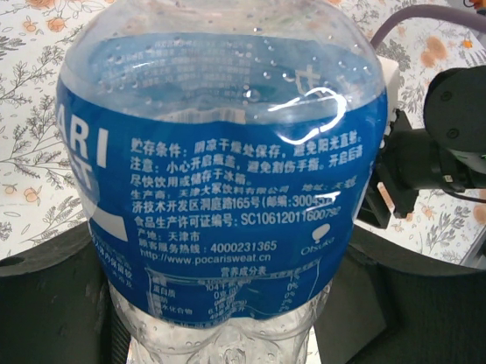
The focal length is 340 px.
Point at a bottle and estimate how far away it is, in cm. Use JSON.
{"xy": [222, 99], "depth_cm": 5.8}
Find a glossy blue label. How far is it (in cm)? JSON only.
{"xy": [220, 220], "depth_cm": 5.7}
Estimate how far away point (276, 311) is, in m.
0.074
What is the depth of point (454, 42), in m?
0.626
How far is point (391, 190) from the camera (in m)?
0.316
